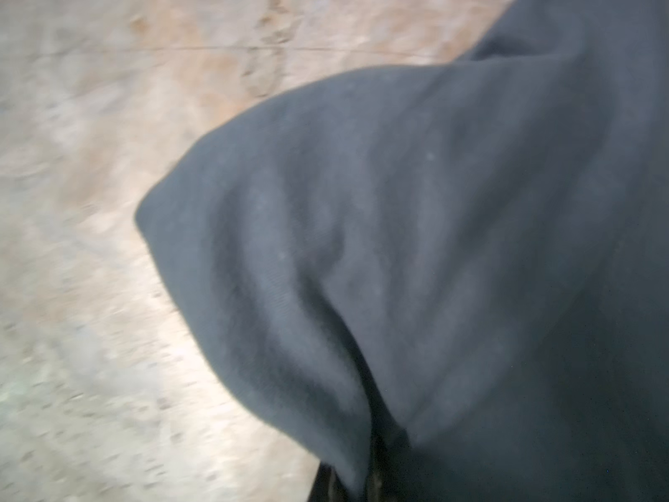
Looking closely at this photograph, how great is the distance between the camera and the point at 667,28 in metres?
0.094

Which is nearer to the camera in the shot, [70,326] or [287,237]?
[287,237]

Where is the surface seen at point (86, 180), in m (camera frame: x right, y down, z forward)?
(-0.095, -0.025, 0.113)

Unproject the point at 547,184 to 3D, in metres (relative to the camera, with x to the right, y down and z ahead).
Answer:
(0.075, -0.022, 0.095)

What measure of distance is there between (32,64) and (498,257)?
0.607 feet

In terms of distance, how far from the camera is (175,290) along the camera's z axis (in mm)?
108

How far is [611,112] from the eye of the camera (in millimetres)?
95

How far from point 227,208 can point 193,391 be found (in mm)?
68

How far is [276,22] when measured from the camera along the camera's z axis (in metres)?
0.109

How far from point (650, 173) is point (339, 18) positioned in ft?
0.409

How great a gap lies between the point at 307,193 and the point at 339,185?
11mm

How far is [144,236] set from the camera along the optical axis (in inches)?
4.42

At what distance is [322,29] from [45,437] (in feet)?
0.603

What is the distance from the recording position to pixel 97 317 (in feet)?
0.373

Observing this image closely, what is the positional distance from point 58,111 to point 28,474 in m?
0.133

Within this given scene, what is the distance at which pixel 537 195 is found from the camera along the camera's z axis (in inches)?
3.71

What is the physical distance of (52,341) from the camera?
0.378ft

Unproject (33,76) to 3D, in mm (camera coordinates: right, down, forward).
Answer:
(-115, -62, 113)

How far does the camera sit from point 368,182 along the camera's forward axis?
9.2 centimetres
